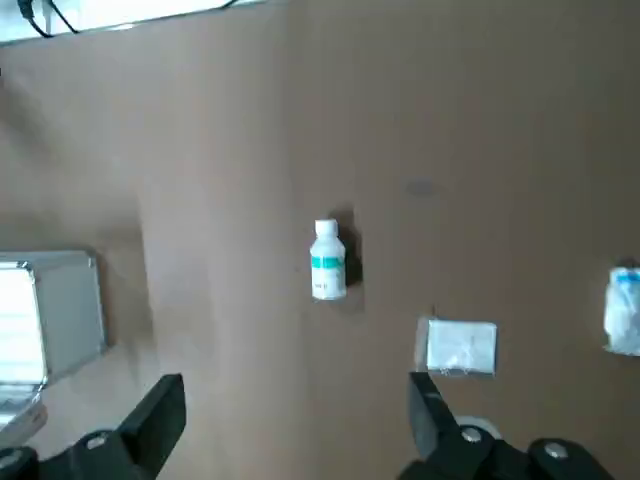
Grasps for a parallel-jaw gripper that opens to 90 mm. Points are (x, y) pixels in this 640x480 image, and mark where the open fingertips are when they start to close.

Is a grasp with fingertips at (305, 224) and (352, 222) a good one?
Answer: No

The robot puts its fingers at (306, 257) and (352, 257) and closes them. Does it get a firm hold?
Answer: Yes

